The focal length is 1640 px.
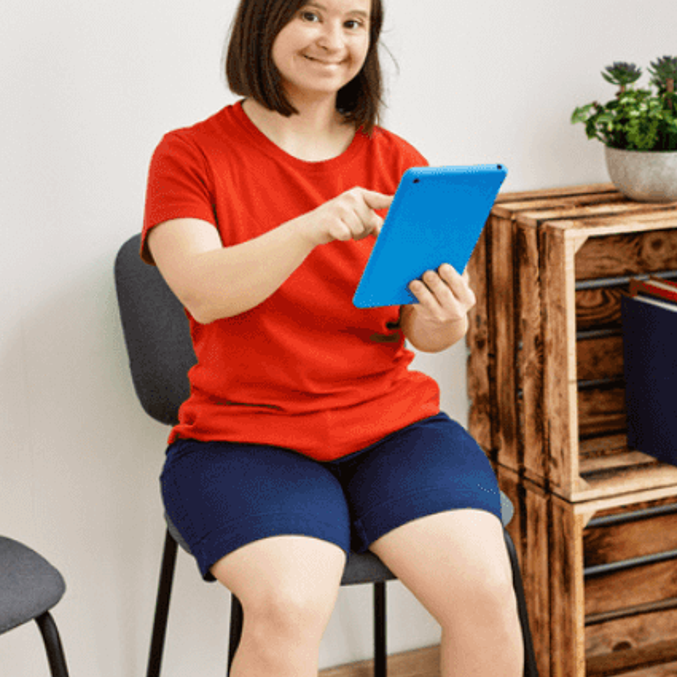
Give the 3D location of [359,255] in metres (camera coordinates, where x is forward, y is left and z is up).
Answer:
(2.16, -0.03, 0.11)

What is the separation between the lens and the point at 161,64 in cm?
245

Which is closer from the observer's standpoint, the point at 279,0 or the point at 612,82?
the point at 279,0

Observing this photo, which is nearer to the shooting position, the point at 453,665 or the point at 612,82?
the point at 453,665

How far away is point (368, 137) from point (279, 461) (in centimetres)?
45

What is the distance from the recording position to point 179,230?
2.03 meters

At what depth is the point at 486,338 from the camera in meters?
2.64

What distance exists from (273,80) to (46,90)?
0.44 m

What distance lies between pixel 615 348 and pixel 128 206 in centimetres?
85

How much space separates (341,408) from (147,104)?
60 cm

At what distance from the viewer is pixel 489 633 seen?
2096mm

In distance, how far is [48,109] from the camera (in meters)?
2.40

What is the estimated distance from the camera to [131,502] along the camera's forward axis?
2.56 metres

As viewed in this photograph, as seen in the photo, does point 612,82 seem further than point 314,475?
Yes

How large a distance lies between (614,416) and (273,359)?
0.82m

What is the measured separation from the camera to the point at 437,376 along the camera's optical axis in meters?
2.69

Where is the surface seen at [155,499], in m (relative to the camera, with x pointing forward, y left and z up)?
(2.58, 0.28, -0.25)

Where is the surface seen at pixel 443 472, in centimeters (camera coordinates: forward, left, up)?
(212, -14, -17)

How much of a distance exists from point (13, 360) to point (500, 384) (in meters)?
0.76

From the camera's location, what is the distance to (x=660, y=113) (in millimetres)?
2470

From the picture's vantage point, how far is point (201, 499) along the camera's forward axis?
6.82 feet
